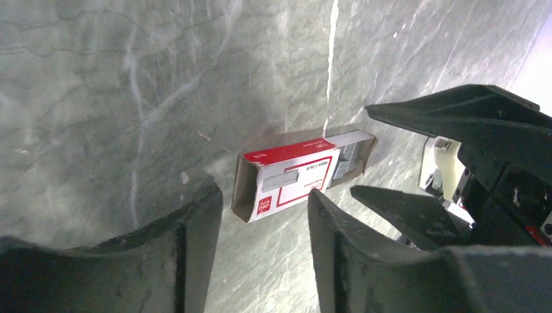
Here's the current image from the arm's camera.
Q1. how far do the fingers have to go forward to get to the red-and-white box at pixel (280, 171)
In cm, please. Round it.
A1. ~1 cm.

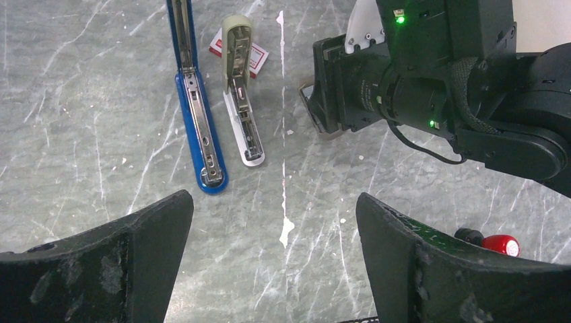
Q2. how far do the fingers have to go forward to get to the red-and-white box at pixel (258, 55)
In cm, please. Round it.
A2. ~27 cm.

